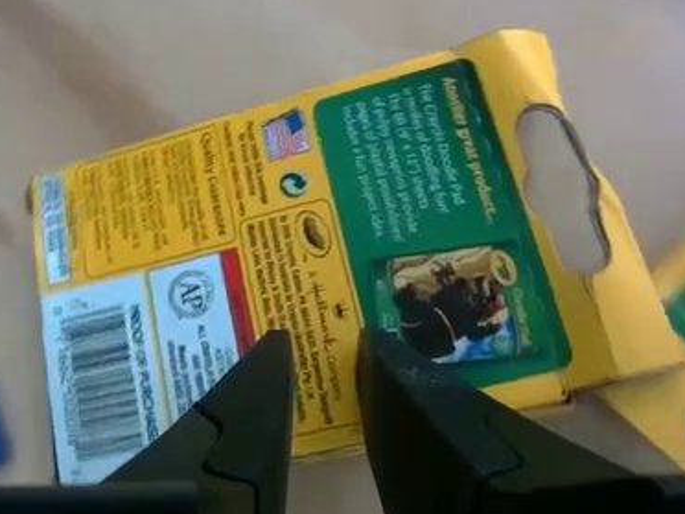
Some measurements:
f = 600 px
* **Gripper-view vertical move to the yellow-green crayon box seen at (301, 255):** up
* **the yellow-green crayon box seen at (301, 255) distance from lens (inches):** 4
